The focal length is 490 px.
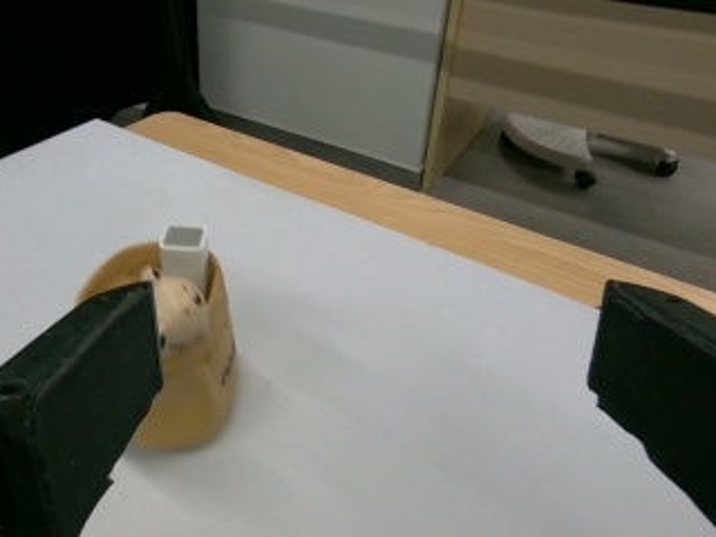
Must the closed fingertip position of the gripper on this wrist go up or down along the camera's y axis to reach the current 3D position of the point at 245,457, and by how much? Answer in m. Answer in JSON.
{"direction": "down", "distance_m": 0.088}

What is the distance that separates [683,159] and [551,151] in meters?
0.584

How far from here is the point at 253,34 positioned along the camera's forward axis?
60.90 inches

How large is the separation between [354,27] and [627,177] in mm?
1092

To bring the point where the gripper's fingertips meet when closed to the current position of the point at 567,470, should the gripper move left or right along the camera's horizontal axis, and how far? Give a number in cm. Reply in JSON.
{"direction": "right", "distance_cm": 10.4}

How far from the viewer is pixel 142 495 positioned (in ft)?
0.739

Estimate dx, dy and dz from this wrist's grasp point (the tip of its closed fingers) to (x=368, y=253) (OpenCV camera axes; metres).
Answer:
(0.004, -0.020, 0.263)

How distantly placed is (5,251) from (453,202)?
4.458ft

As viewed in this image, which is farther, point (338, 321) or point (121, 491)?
point (338, 321)

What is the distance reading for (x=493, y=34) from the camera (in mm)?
1254

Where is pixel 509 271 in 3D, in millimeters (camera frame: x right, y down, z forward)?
(121, 3, 399)

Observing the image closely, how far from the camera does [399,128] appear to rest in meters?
1.499

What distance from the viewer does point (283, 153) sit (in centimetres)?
53.4

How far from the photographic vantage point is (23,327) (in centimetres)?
29.7

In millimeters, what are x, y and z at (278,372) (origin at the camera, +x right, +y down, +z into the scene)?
(-47, 62, 285)

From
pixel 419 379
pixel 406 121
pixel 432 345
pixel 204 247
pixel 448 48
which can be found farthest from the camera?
pixel 406 121

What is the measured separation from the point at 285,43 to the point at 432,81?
1.632 ft

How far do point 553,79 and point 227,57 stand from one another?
3.443ft

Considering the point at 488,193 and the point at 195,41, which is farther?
the point at 488,193

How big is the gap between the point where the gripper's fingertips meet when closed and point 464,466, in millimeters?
173

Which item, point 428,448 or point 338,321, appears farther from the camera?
point 338,321

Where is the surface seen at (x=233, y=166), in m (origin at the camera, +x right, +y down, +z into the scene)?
(-0.132, -0.107, 0.506)

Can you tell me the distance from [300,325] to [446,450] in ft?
0.386

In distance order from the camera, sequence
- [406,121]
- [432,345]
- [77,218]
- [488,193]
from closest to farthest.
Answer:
1. [432,345]
2. [77,218]
3. [406,121]
4. [488,193]

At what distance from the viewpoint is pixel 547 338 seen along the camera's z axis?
32.0 centimetres

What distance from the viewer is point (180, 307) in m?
0.188

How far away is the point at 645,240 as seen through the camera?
58.34 inches
